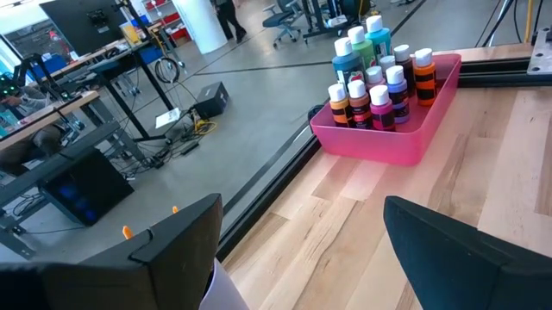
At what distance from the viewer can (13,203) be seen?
8.023 ft

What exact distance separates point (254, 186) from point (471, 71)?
5.049 feet

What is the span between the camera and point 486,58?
562 mm

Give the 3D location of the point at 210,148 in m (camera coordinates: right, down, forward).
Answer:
(-0.642, -0.084, 2.624)

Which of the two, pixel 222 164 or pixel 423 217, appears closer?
pixel 423 217

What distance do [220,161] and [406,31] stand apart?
8.458ft

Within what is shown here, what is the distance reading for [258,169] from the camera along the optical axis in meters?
2.087

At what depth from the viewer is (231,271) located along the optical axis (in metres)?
0.383

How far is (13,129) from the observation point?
7.033ft

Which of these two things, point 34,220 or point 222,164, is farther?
point 34,220

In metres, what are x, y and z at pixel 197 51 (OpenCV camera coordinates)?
(-1.828, -2.416, 6.316)

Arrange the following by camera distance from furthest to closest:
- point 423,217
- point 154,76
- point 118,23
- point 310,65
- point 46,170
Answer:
point 310,65 → point 154,76 → point 118,23 → point 46,170 → point 423,217

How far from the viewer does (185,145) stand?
2.862m

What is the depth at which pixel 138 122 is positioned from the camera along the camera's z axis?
2963 millimetres

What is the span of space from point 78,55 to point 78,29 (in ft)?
0.701

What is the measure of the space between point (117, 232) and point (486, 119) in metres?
2.335

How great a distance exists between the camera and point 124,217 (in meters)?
2.210

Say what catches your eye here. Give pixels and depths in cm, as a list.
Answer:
- pink tray (405, 142): 38.7 cm
- paint bottles (373, 78): 49.2 cm
